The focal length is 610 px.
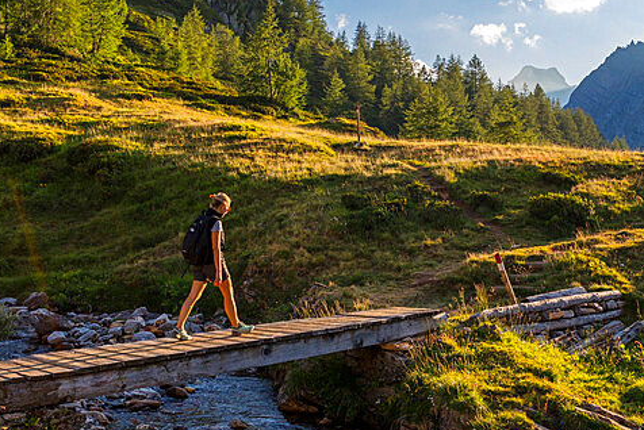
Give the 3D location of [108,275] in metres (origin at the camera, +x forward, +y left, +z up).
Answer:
(27.07, 8.87, -2.49)

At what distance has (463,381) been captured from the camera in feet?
43.5

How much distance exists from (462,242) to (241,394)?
12.6 m

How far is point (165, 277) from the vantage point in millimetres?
25608

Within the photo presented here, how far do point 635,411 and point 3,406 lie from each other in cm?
1238

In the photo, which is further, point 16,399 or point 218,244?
point 218,244

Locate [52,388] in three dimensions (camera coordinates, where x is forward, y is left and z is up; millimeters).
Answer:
(10328, 4222, -2734)

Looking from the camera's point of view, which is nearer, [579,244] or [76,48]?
[579,244]

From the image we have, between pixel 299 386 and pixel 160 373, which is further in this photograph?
pixel 299 386

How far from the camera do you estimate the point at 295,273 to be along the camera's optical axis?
2473 centimetres

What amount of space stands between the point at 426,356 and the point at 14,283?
19.5 meters

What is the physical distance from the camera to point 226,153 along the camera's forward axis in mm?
40057

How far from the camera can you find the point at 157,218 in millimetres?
31867

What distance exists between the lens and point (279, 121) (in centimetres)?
6647

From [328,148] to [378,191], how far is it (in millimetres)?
13255

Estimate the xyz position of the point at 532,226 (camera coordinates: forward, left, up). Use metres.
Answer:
(27.67, -9.81, -0.52)

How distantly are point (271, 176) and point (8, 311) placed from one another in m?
15.4

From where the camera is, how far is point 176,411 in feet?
53.0

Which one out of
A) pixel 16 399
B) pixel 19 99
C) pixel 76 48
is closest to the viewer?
pixel 16 399

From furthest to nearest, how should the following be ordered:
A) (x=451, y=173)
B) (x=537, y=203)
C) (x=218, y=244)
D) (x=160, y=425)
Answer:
(x=451, y=173) > (x=537, y=203) > (x=160, y=425) > (x=218, y=244)

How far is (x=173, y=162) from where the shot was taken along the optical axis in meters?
37.2

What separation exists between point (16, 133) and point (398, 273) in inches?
1198

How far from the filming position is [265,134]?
47442 mm
